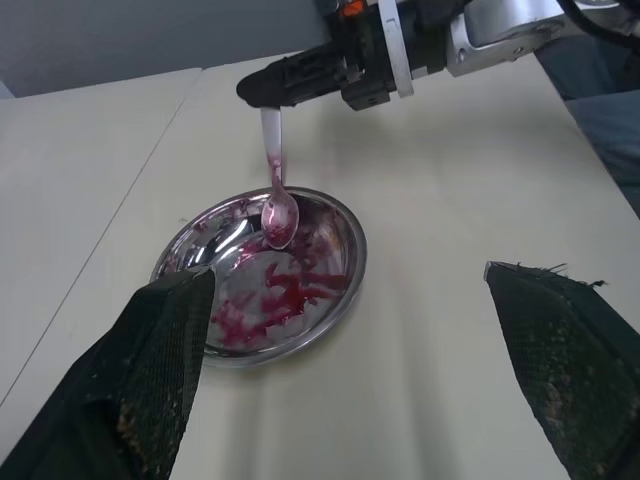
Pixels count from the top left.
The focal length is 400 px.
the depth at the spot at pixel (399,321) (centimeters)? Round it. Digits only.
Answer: 22
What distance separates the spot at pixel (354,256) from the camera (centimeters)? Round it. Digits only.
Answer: 24
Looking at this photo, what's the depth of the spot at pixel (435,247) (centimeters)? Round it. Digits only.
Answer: 26
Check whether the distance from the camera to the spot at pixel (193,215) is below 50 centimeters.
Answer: Yes
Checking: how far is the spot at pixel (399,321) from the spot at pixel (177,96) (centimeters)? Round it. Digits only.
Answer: 43
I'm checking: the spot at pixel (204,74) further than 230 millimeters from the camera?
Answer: Yes
